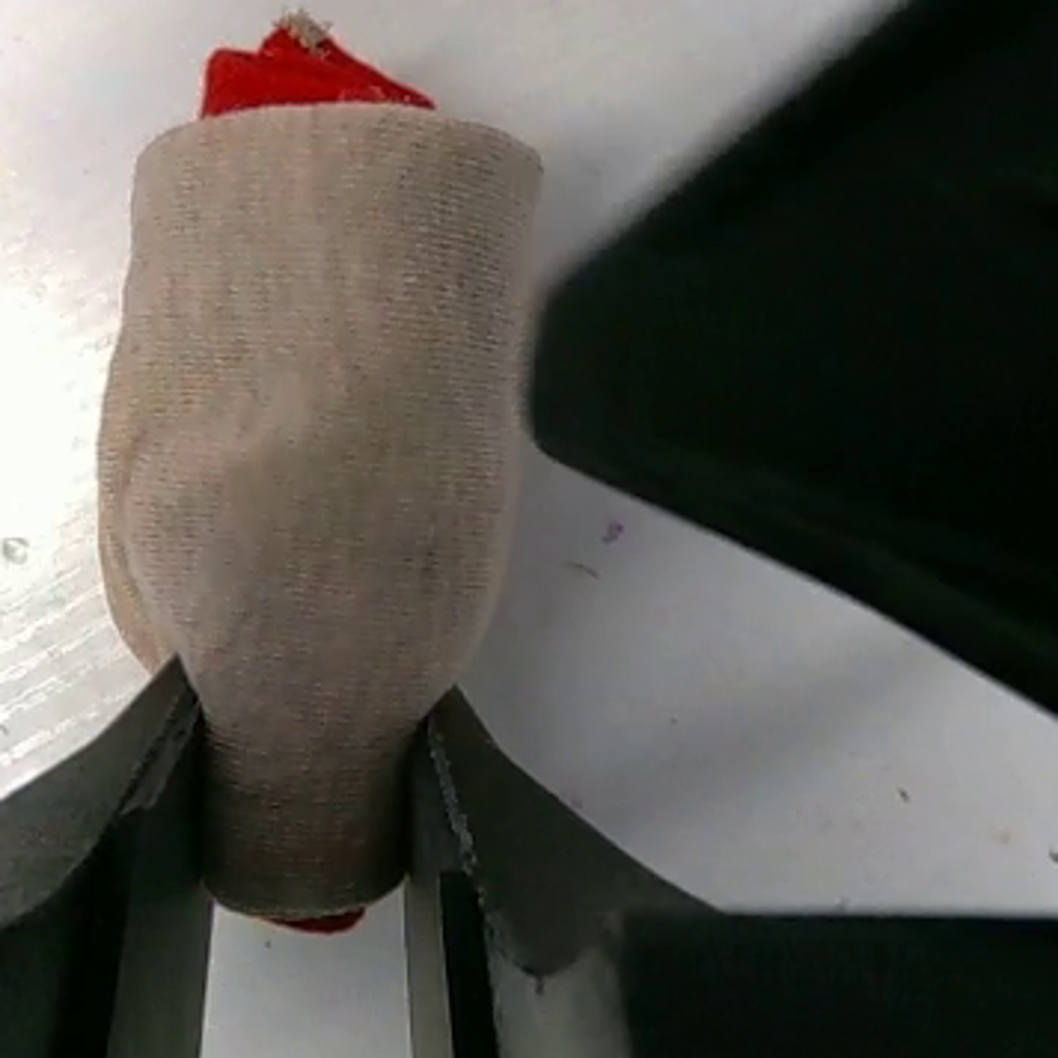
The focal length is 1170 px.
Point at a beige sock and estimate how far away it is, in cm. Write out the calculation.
Position in the image: (319, 364)
Edge pixels: (271, 913), (337, 104)
Span in pixels = √((337 - 271)² + (913 - 104)²) = 812 px
True span ≈ 8.0 cm
Depth = focal length · true span / span in pixels = 1170 · 8.0 / 812 = 11.5 cm
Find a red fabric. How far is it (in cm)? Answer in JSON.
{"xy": [286, 72], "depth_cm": 11.6}
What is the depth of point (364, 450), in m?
0.11
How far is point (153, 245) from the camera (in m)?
0.12
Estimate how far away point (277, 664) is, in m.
0.12
